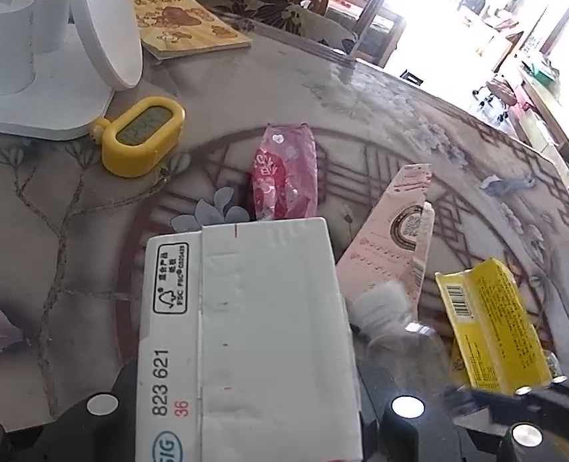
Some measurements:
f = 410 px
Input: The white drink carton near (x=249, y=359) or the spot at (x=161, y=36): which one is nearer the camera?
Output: white drink carton near (x=249, y=359)
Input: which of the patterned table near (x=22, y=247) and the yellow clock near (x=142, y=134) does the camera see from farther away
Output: yellow clock
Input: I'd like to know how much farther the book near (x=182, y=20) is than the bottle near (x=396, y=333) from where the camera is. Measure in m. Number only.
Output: 0.278
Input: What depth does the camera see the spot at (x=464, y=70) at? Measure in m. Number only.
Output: 3.483
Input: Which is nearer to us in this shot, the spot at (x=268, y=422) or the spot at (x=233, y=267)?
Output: spot at (x=268, y=422)
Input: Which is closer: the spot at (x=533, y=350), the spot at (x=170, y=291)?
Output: spot at (x=170, y=291)
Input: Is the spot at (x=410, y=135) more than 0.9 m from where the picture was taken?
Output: no
